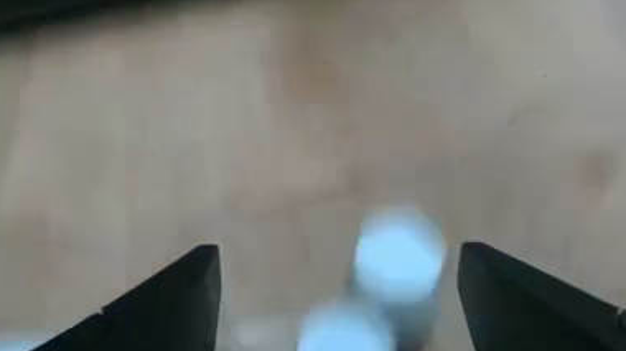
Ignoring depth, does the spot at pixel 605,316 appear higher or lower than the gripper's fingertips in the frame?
Lower
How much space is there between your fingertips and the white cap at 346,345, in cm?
Roughly 5.4 cm
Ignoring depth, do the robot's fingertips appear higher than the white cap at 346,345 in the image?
Yes
